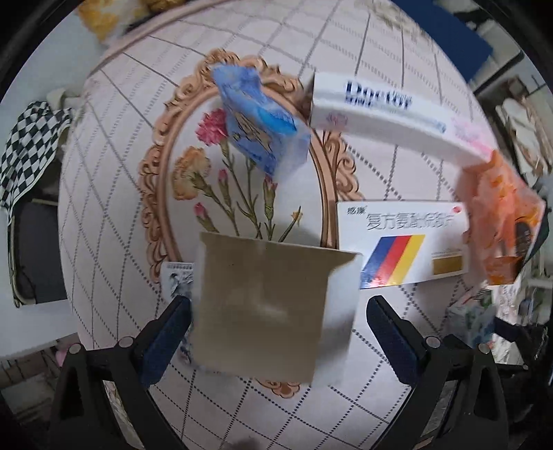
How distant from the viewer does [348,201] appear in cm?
17.1

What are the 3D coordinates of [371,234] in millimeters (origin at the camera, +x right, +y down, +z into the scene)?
(77, 0, 167)

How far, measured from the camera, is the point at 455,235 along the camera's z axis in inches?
6.30

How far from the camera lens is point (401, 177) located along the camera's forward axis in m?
0.169

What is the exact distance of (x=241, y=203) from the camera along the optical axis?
18.1cm

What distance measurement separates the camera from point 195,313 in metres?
0.101

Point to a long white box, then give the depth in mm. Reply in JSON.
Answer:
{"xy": [381, 110], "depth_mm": 147}

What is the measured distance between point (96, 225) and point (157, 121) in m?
0.151

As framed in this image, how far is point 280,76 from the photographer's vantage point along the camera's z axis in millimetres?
187

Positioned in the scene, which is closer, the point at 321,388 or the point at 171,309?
the point at 171,309

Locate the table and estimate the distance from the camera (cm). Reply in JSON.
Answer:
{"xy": [113, 208], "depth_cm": 19.6}

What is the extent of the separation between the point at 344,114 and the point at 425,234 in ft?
0.428

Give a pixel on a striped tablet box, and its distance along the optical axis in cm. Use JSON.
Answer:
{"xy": [401, 245], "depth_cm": 16.4}

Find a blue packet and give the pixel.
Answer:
(259, 128)

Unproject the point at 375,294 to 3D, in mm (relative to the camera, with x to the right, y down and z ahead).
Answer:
(84, 51, 166)

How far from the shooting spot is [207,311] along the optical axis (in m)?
0.100

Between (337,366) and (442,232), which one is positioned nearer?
(337,366)

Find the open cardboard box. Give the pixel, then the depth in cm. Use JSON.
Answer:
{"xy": [269, 276], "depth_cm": 9.9}

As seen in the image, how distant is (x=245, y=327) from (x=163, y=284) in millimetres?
129

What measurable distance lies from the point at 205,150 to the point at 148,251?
0.116 metres

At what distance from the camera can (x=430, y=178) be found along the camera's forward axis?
0.167 metres

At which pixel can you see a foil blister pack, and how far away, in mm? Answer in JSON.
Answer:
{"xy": [179, 276], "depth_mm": 182}
